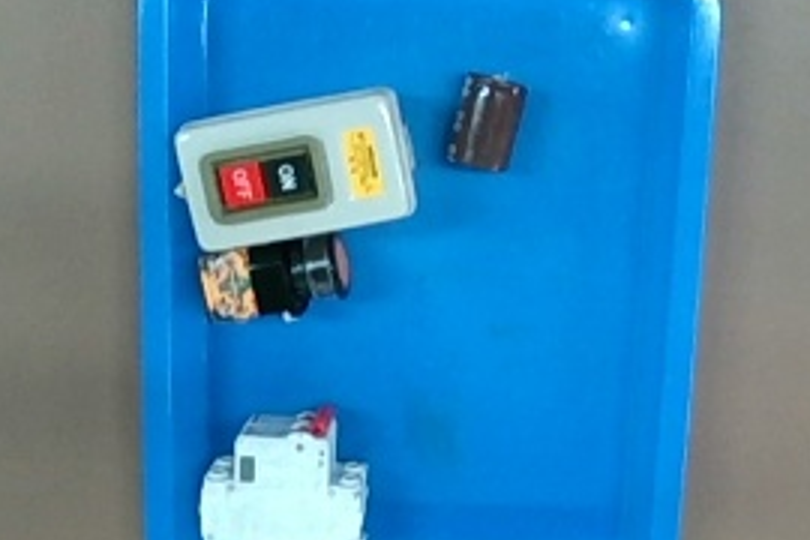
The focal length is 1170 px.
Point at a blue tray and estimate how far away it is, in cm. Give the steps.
Position in the image: (505, 358)
Opposite edges: (143, 257), (700, 280)
Size in pixels = √((700 - 143)² + (280 - 257)²) = 557 px
Real size ≈ 26.2 cm
Depth = focal length × real size / size in pixels = 1170 × 26.2 / 557 = 55.0 cm
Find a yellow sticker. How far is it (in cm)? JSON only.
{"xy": [358, 142], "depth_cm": 51.2}
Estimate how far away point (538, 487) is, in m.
0.60
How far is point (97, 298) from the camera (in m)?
0.58
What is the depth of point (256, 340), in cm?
58.5
